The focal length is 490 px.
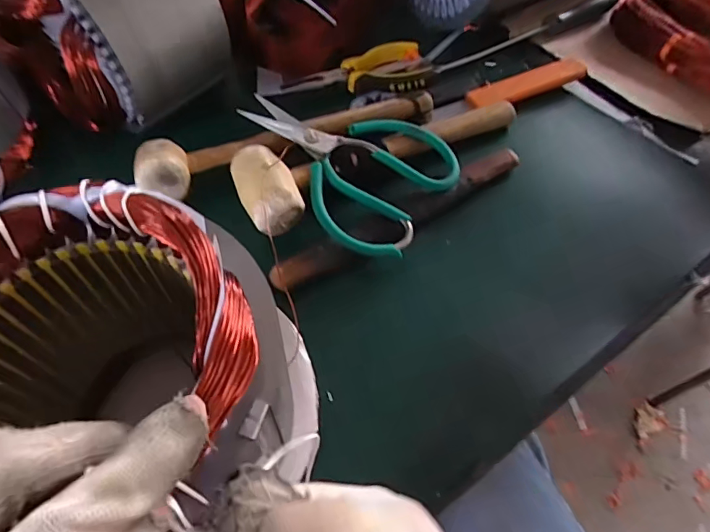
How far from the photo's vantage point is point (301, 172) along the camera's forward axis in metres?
0.39

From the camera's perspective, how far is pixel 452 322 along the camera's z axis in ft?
1.19

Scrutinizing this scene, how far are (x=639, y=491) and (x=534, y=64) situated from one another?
37.33 inches

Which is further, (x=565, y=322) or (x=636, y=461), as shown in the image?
(x=636, y=461)

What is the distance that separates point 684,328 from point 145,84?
1.53 metres

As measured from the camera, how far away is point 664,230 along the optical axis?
40.8 cm

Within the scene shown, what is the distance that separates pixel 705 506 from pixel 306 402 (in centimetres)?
112.5

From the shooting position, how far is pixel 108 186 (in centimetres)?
19.8

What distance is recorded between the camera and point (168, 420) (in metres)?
0.14

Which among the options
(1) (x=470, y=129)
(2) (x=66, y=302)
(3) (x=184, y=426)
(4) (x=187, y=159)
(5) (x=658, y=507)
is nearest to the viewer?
(3) (x=184, y=426)

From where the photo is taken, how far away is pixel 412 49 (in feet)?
1.69

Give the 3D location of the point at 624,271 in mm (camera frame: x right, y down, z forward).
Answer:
(205, 4, 395)

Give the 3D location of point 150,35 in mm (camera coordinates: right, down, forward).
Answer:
(-163, -183, 372)

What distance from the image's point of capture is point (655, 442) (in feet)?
3.66

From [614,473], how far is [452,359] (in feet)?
3.08

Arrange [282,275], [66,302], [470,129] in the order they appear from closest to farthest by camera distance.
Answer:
[66,302] → [282,275] → [470,129]

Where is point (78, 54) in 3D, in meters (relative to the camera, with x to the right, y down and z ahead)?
(-0.210, -0.161, 0.350)

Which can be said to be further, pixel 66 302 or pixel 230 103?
pixel 230 103

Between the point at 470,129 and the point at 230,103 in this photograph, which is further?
the point at 230,103

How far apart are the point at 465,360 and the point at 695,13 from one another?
48.0cm

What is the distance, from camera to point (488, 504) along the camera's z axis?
19.23 inches

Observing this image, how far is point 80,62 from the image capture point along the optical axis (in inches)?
13.92

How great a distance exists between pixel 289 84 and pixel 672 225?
0.36 m
